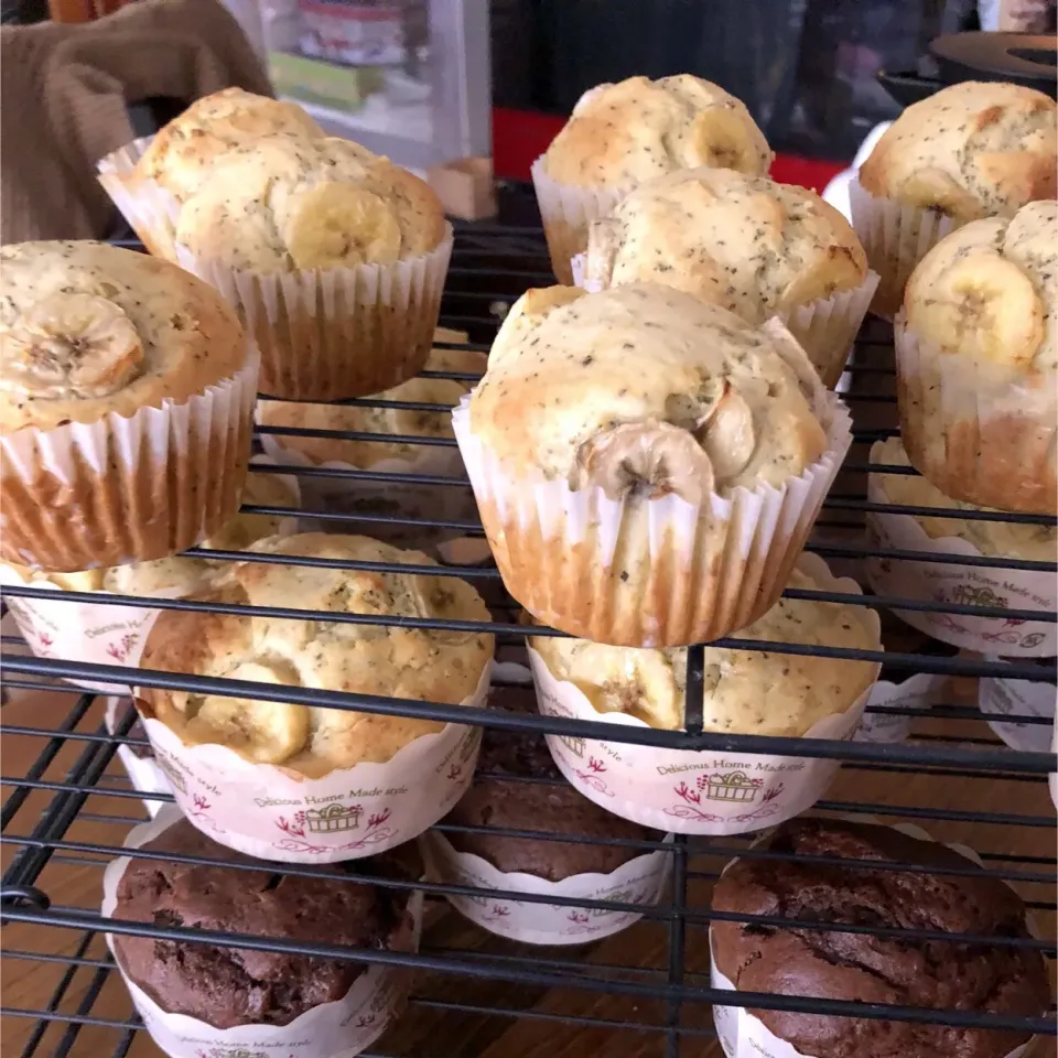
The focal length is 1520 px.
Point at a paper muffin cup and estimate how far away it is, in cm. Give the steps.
Position in the image: (657, 539)
Endpoints: (492, 546), (802, 546)
Size in the image = 802 − 492 = 310 px
Actual size ≈ 5.9 cm
Depth = focal length × actual size ÷ size in the image = 1520 × 5.9 ÷ 310 = 28.9 cm
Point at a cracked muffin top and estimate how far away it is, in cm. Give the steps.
Position in the image: (648, 396)
Endpoints: (483, 379), (827, 416)
Size in the image = √((827 − 483)² + (416 − 379)²) = 346 px
Actual size ≈ 6.3 cm
Depth = focal length × actual size ÷ size in the image = 1520 × 6.3 ÷ 346 = 27.7 cm
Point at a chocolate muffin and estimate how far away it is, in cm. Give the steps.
Position in the image: (252, 915)
Endpoints: (114, 937), (407, 930)
Size in the image = √((407 − 114)² + (937 − 930)²) = 293 px
Actual size ≈ 7.1 cm
Depth = focal length × actual size ÷ size in the image = 1520 × 7.1 ÷ 293 = 36.8 cm
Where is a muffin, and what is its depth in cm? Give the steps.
Position in the image: (645, 462)
Endpoints: (479, 386), (807, 535)
Size in the image = √((807 − 479)² + (535 − 386)²) = 360 px
Actual size ≈ 6.7 cm
Depth = focal length × actual size ÷ size in the image = 1520 × 6.7 ÷ 360 = 28.3 cm
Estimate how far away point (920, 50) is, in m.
0.48
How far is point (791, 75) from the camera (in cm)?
49.3
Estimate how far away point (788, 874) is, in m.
0.37
